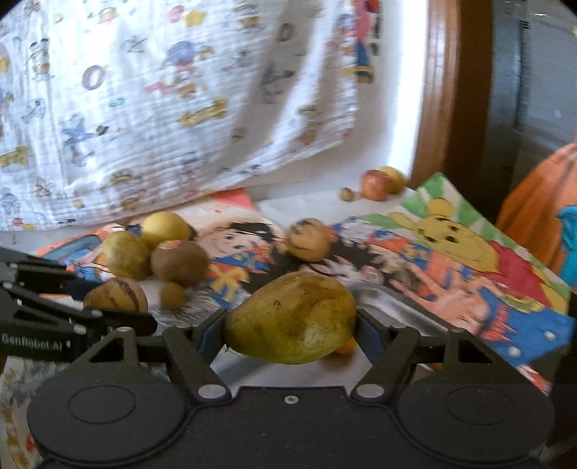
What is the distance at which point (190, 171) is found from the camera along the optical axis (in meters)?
0.36

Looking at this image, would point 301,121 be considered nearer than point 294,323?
No

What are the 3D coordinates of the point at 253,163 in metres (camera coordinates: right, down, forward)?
(-0.060, -0.137, 0.417)

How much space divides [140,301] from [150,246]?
14.9 cm

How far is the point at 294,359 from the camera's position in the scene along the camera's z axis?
11.9 centimetres

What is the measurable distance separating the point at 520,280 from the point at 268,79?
1.661 ft

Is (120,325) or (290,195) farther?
(290,195)

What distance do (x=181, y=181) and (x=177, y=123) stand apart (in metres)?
0.09

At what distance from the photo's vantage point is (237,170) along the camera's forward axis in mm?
412

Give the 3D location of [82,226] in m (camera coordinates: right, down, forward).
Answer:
(-0.325, -0.034, 0.327)

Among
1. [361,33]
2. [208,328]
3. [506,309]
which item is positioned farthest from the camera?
[361,33]

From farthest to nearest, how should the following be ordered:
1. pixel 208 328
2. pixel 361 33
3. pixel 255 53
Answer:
1. pixel 361 33
2. pixel 255 53
3. pixel 208 328

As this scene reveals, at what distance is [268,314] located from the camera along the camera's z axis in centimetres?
11.8

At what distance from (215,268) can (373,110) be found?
0.46 metres

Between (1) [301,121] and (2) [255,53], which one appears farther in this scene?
(1) [301,121]

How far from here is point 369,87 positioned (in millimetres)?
465

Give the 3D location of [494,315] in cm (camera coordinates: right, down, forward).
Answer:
(21.9, 7.2, 22.3)

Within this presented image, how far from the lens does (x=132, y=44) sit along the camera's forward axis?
0.22m

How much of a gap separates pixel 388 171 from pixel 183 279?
0.47 metres

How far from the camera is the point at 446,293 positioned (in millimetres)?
270

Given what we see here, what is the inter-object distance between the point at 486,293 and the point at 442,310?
0.06m

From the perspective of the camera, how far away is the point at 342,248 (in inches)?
14.31

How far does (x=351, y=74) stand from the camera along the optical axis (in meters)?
0.40
